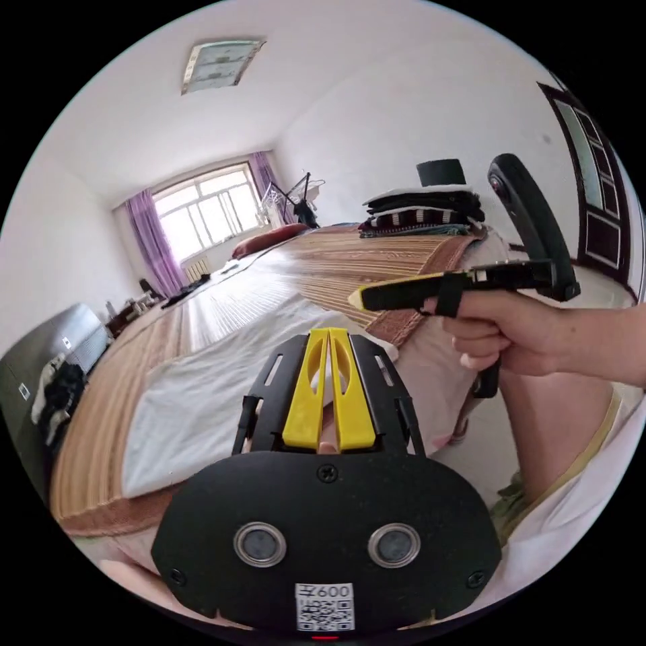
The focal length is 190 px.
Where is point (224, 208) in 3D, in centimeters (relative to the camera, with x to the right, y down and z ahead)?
(-277.9, -328.1, 416.2)

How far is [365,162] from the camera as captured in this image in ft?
8.627

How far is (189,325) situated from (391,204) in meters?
1.032

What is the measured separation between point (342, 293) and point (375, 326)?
0.187m

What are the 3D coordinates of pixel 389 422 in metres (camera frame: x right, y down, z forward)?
(0.025, 0.037, 0.068)

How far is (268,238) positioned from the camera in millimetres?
1821

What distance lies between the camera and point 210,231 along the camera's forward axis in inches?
163.79

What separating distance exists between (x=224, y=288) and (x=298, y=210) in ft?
9.806

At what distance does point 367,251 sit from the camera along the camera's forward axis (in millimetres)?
693

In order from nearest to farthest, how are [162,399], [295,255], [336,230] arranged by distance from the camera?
1. [162,399]
2. [295,255]
3. [336,230]

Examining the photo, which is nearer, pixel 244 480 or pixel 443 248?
pixel 244 480

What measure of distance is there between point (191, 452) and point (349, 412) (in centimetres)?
29.9

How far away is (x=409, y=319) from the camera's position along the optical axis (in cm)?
33.1

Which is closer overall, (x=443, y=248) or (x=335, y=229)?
(x=443, y=248)

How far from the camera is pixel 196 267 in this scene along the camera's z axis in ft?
13.551

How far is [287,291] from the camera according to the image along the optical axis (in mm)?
637

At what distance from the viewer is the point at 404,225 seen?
0.712 metres

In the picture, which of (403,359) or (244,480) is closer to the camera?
(244,480)

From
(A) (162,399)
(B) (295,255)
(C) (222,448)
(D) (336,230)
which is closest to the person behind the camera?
(C) (222,448)

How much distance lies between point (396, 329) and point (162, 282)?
5372 mm

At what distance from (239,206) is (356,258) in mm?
5490

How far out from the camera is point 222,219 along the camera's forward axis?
13.856 ft

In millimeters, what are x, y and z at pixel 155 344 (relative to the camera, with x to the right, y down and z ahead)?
(-796, 69, 671)
